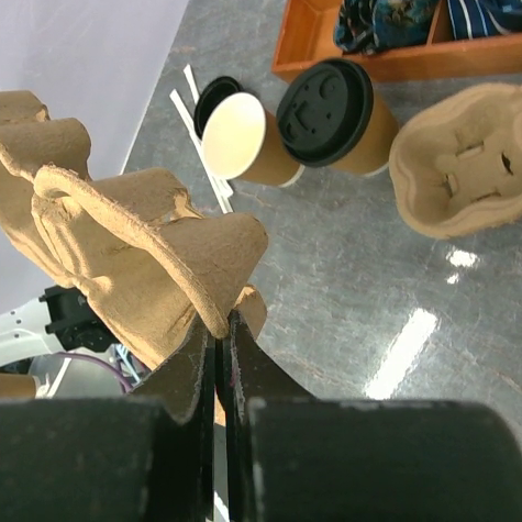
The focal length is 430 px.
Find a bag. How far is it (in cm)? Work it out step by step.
Pixel: (375, 22)
Opposite edges: (336, 24), (430, 24)
Span in the image = 430 - 336 = 94 px
True span ~ 7.8 cm
Distance = focal length * true span / span in the image = 430 * 7.8 / 94 = 35.7 cm
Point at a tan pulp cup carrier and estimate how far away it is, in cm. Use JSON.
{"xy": [477, 159], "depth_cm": 34.6}
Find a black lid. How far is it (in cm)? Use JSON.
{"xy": [323, 114], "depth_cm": 34.3}
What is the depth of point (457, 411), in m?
0.033
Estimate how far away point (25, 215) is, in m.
0.248
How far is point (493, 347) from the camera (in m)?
0.330
